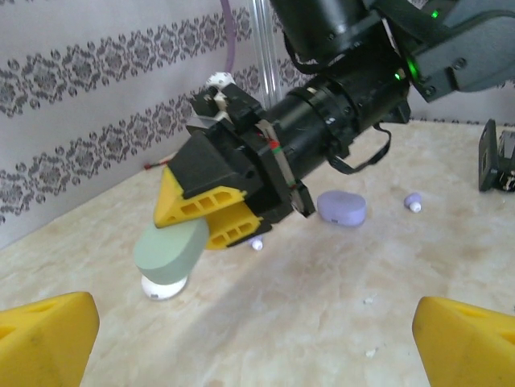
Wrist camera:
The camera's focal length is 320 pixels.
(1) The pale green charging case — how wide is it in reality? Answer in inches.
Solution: About 2 in
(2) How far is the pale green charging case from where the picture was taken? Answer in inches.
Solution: About 8 in
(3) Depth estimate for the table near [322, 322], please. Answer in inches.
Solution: About 11 in
